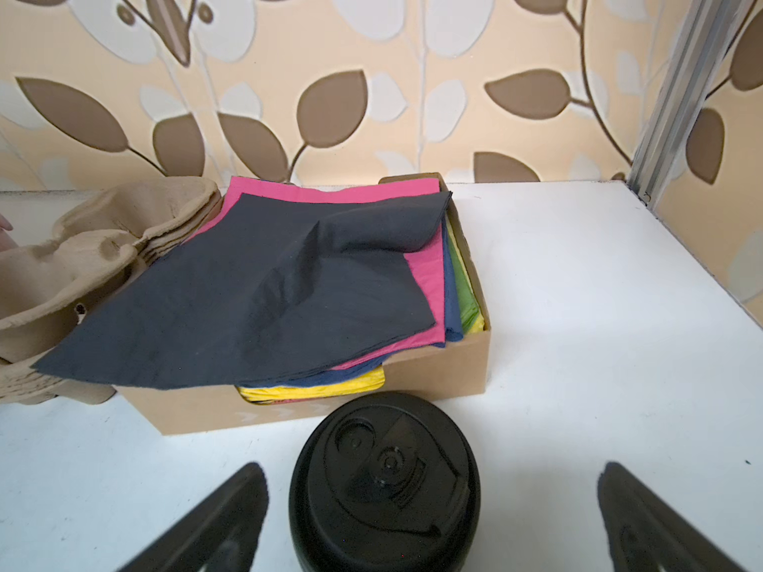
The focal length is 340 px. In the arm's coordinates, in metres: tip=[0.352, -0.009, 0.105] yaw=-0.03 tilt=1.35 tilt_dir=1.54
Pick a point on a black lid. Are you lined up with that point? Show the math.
Black lid: pixel (385, 484)
Going straight down, the gripper lands at: (428, 550)
Error right in the picture ≈ -0.019 m
Error up in the picture ≈ 0.022 m
Picture right, in the arm's axes = (cos(yaw), sin(yaw)) = (cos(-0.03), sin(-0.03)) = (1.000, -0.030)
Picture up, in the arm's axes = (-sin(yaw), cos(yaw)) = (0.030, 1.000)
Move = error right × picture right + error up × picture up = -0.019 × (1.000, -0.030) + 0.022 × (0.030, 1.000) = (-0.018, 0.023) m
Target = tip + move = (0.352, -0.009) + (-0.018, 0.023) = (0.334, 0.014) m
Distance to move = √((-0.018)² + 0.023²) = 0.029 m
Lined up (within 0.02 m)? 0.029 ≥ 0.02, so no
